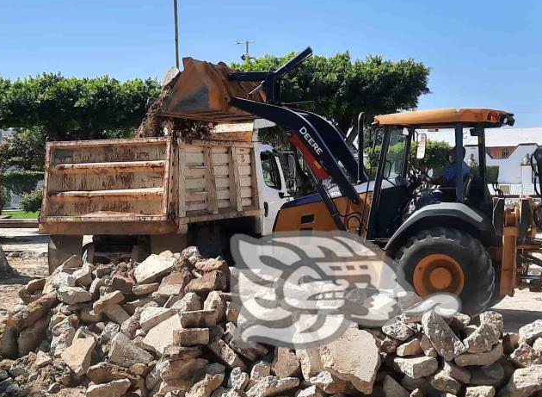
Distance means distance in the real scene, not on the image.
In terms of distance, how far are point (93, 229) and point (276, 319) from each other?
454 centimetres

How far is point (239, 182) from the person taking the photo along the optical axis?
40.2 ft

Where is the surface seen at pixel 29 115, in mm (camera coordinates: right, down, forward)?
(-9509, -3256, 31661)

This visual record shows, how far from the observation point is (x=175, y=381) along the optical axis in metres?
6.29

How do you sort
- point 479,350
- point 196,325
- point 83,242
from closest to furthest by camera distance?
point 479,350 → point 196,325 → point 83,242

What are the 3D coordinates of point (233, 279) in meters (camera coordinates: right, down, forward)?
(-0.35, 0.75, 7.53)

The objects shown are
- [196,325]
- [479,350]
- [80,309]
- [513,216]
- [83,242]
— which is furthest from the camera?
[83,242]

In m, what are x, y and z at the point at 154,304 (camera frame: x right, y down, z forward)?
(-1.06, 0.96, 7.30)

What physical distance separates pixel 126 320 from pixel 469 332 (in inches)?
122

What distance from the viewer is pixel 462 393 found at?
5561 mm

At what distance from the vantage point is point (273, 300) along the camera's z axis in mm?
6911

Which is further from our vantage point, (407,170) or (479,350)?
(407,170)

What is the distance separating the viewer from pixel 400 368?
223 inches

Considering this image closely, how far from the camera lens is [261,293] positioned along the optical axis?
23.3 feet

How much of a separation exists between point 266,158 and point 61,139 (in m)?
22.4

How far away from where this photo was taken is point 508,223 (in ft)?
30.0

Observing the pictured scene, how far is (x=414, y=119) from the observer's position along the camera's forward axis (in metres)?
9.25

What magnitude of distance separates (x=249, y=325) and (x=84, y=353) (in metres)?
1.47

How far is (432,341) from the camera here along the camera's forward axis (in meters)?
5.62

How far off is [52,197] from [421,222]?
484 cm

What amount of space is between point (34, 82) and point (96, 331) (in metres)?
26.5

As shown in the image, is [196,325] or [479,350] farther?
[196,325]

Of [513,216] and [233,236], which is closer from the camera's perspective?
[513,216]
